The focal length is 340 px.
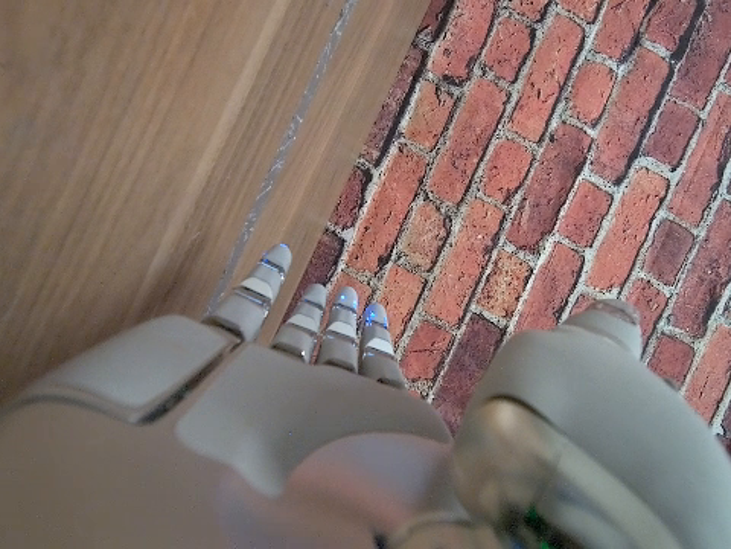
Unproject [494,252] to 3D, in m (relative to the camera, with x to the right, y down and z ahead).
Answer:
(0.195, -0.030, 0.508)

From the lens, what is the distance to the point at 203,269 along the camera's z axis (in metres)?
0.219

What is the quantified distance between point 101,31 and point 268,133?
0.407 ft

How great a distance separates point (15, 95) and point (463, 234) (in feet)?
1.586

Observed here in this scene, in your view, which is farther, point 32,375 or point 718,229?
point 718,229

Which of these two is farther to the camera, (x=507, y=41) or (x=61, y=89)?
(x=507, y=41)

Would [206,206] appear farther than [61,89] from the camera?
Yes

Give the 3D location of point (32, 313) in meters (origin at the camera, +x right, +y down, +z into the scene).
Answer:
(-0.116, 0.013, 0.120)

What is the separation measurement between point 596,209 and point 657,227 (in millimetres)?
96

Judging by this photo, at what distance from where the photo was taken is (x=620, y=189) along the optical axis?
506 mm

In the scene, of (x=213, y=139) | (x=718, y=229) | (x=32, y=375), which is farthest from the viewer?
(x=718, y=229)

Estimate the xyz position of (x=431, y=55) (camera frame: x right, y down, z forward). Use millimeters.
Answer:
(100, -304, 519)

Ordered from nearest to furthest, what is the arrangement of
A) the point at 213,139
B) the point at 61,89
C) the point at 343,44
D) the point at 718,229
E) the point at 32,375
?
1. the point at 61,89
2. the point at 32,375
3. the point at 213,139
4. the point at 343,44
5. the point at 718,229

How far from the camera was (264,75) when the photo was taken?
0.192 meters

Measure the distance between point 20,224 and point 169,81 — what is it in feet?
0.224

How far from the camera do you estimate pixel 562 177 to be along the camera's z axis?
508mm

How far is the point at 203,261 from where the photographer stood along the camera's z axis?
216 millimetres

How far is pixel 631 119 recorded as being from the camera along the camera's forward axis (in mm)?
507

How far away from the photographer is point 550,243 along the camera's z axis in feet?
1.661

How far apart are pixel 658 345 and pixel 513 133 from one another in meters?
0.367

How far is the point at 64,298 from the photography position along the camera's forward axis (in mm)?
130

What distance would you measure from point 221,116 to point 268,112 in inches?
1.88

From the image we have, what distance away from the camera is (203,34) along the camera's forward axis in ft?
0.458
